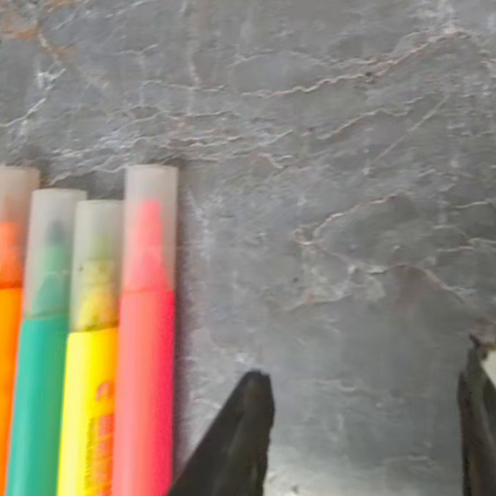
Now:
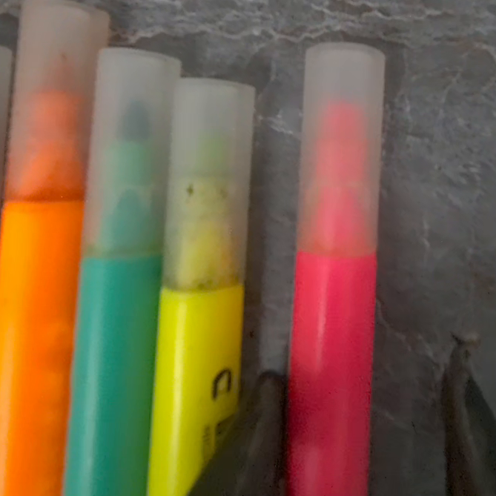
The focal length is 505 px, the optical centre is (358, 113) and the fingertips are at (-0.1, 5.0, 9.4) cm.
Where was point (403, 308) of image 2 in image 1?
[223, 331]
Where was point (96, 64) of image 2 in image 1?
[30, 201]
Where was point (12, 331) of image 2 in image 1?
out of view
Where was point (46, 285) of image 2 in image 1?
out of view
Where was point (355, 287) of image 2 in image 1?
[156, 315]
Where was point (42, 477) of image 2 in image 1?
out of view
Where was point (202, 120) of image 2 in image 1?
[92, 225]
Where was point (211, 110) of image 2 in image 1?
[98, 218]
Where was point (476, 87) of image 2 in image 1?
[261, 181]
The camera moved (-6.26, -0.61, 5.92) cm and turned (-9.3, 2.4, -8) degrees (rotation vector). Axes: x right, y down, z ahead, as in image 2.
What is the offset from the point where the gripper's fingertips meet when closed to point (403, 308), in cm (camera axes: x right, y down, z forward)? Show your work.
Same point in image 1: (223, 331)
Lens distortion: small
Without the rotation = (223, 331) rotated by (9.3, -2.4, 8) degrees = (185, 221)
Disparity in x = 185 − 403 = -218 px
Pixels from centre = 185 − 358 = -173 px
Depth = (focal length × move right − pixels from centre × move ahead) ÷ disparity = (505 × (-6.26) − (-173) × 5.92) ÷ (-218) = (-3161.3 − (-1024.16)) ÷ (-218) = -2137.14 ÷ (-218) = 9.8 cm
Right of the camera ≈ 0.9 cm
Down from the camera ≈ 3.6 cm
Offset = (right, down, depth) − fingertips = (0.9, 3.6, 9.8) − (-0.1, 5.0, 9.4) = (1.0, -1.4, 0.4) cm
Between the fingers? maybe
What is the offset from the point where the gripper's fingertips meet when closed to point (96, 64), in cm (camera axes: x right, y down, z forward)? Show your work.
Same point in image 1: (30, 201)
Lens distortion: small
Without the rotation = (30, 201) rotated by (9.3, -2.4, 8) degrees = (-2, 71)
Disparity in x = -2 − 96 = -98 px
Pixels from centre = -2 − 358 = -360 px
Depth = (focal length × move right − pixels from centre × move ahead) ÷ disparity = (505 × (-6.26) − (-360) × 5.92) ÷ (-98) = (-3161.3 − (-2131.2)) ÷ (-98) = -1030.1 ÷ (-98) = 10.5 cm
Right of the camera = (x − centre x) × depth ÷ focal length = (96 − 358) × 10.5 ÷ 505 = -5.4 cm
Down from the camera = (y − centre y) × depth ÷ focal length = (64 − 113) × 10.5 ÷ 505 = -1.0 cm
Offset = (right, down, depth) − fingertips = (-5.4, -1.0, 10.5) − (-0.1, 5.0, 9.4) = (-5.3, -6.0, 1.1) cm
Between the fingers? no
